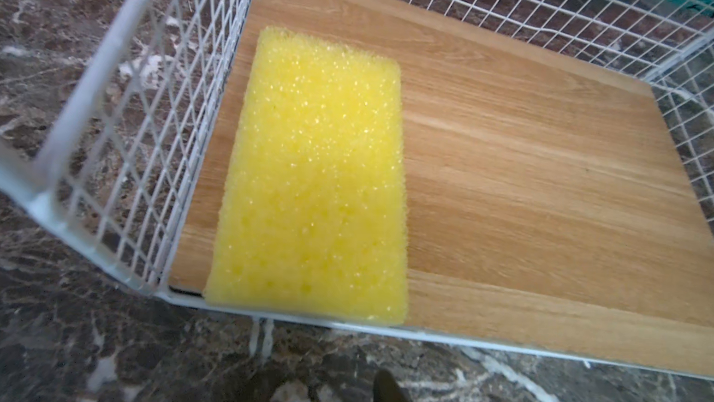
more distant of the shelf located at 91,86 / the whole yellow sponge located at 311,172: the whole yellow sponge
